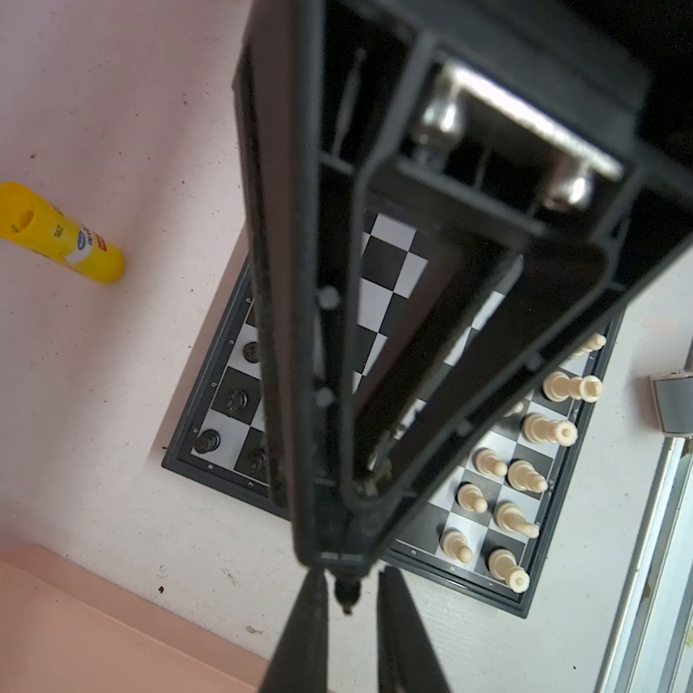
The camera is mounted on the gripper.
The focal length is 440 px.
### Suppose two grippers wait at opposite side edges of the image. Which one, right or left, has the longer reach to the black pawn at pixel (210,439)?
right

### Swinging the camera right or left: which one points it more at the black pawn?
left

